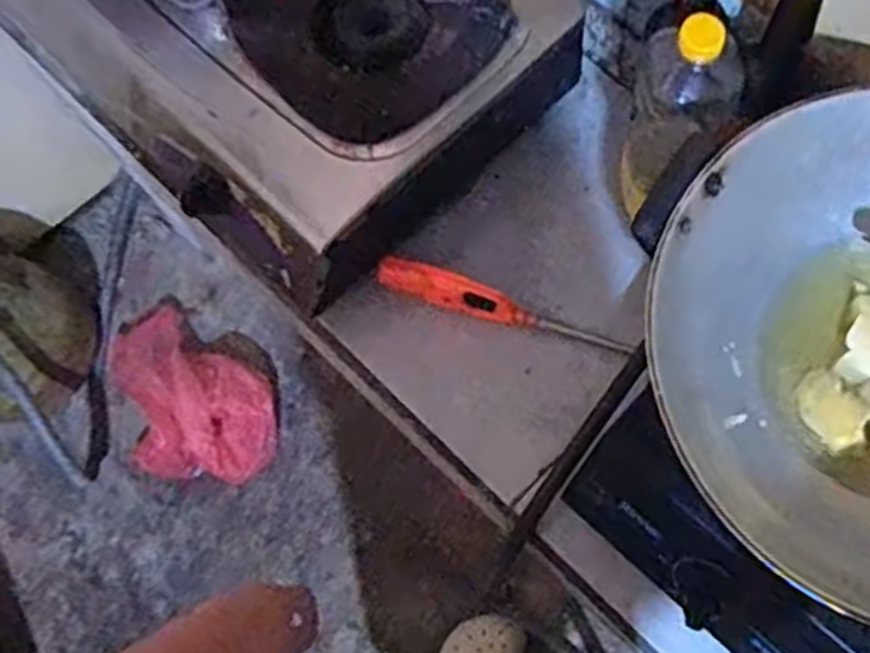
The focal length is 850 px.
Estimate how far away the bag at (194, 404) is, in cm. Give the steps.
Endpoints: (170, 299), (170, 480)
Physical size ≈ 28.8 cm
Size in pixels = 480 - 299 = 181 px
Distance = focal length * physical size / size in pixels = 850 * 28.8 / 181 = 135.2 cm
